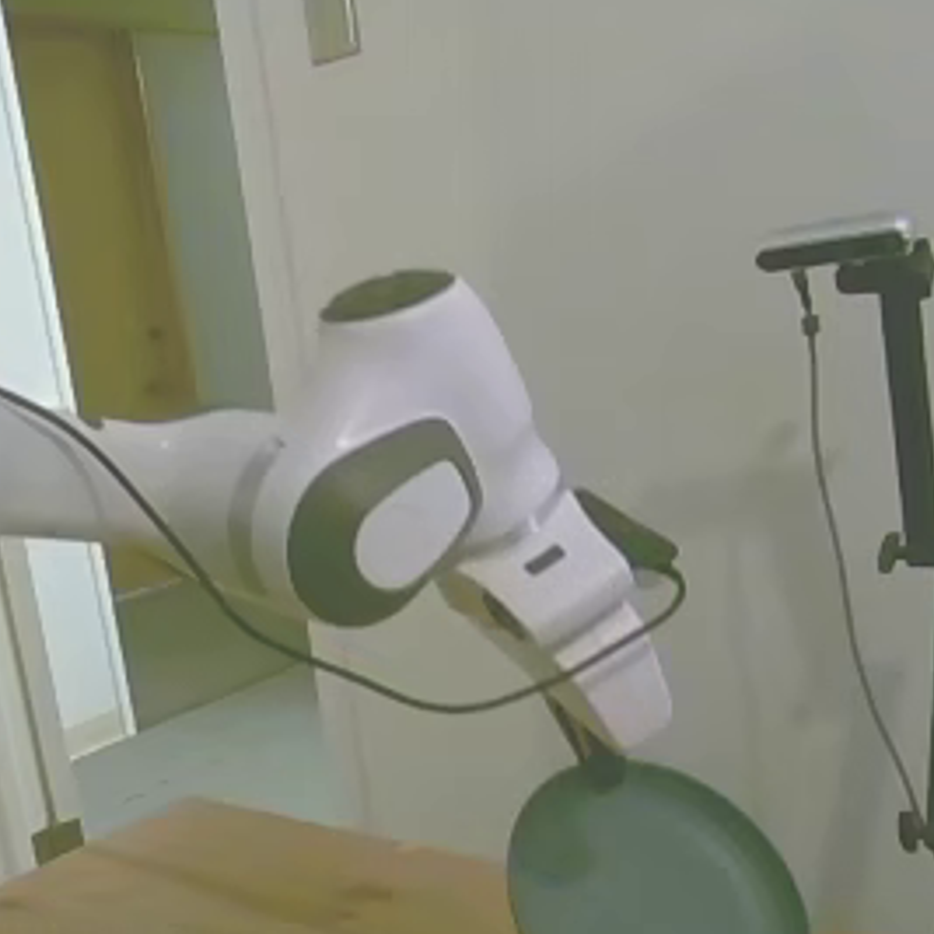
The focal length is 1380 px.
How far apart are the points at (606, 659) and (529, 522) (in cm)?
7.9
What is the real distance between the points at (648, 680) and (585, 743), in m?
0.121
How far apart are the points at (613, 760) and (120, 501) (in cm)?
34.0
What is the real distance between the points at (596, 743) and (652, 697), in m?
0.117
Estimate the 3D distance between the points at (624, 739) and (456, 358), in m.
0.213
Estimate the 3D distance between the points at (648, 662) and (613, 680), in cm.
2.1
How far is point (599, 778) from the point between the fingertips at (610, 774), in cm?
1.7
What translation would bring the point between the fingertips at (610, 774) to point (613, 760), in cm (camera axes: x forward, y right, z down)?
-1.7, -0.1, -1.0
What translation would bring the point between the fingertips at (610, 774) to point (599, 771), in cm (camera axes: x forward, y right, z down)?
-1.8, -0.9, -0.4
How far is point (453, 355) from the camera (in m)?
0.646
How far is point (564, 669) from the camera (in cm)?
68.7
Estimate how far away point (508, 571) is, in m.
0.699
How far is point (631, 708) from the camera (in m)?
0.701
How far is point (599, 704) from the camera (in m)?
0.694
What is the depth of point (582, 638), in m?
0.690
